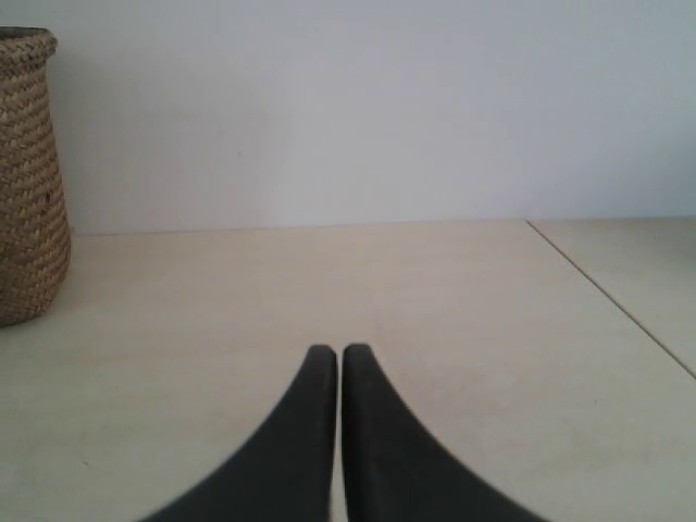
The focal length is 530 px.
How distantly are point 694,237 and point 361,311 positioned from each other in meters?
0.466

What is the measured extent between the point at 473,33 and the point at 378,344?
0.363 metres

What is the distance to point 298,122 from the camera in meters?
0.623

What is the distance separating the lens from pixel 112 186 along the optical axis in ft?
2.072

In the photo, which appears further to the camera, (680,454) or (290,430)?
(680,454)

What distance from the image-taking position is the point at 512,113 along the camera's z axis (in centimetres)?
65.1

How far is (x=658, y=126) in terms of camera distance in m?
0.684

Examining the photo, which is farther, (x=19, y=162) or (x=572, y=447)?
(x=19, y=162)

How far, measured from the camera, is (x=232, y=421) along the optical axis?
39.2 cm

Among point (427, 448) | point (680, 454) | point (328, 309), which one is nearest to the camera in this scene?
point (427, 448)

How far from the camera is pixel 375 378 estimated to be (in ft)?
0.323

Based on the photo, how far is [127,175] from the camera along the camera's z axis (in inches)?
24.70

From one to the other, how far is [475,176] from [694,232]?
0.973 ft

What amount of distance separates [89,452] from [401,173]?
17.70 inches

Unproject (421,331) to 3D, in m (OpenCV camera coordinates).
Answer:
(0.069, 0.087, 0.496)

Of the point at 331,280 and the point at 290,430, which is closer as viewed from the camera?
the point at 290,430

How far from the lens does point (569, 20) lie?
607 millimetres

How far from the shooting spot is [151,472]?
35.2 cm

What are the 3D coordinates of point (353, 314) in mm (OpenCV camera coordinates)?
(7, 76, 518)

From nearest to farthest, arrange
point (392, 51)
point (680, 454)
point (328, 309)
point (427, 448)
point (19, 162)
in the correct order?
point (427, 448) → point (680, 454) → point (19, 162) → point (328, 309) → point (392, 51)

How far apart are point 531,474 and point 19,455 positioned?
341 mm

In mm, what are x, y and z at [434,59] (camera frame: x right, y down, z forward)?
(99, -201, 608)

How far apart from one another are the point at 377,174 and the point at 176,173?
0.241 metres
